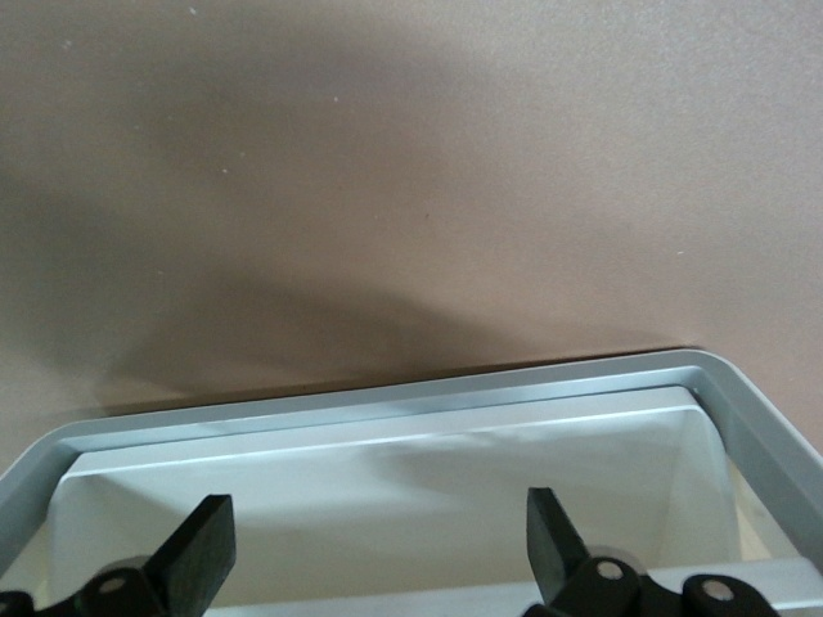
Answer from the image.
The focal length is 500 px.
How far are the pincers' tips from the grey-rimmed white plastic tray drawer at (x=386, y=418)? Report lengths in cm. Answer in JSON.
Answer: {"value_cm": 4.5}
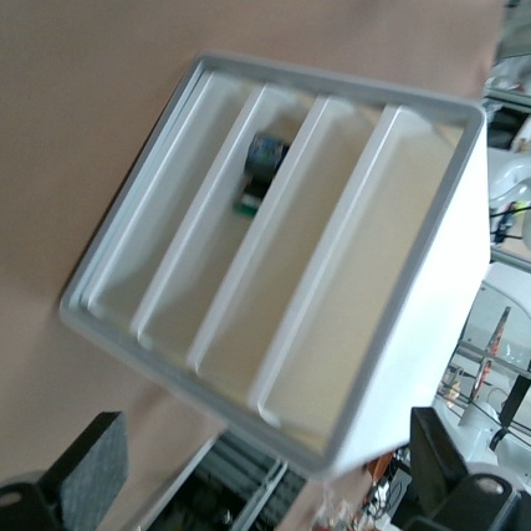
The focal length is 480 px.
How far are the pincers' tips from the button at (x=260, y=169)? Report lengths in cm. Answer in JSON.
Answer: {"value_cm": 31.8}
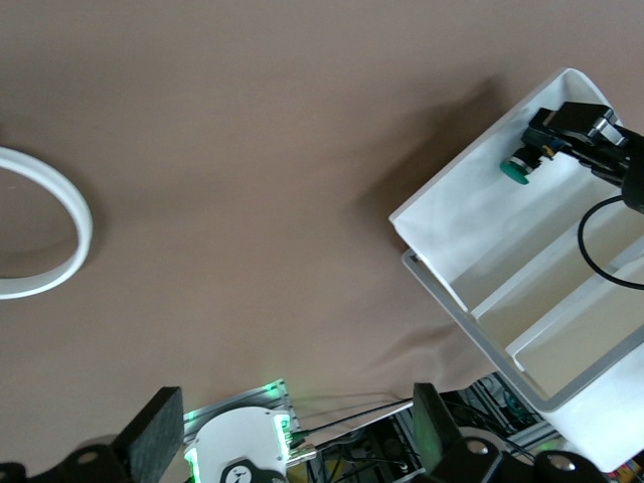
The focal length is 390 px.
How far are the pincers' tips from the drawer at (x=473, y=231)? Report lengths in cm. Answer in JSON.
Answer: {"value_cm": 42.5}
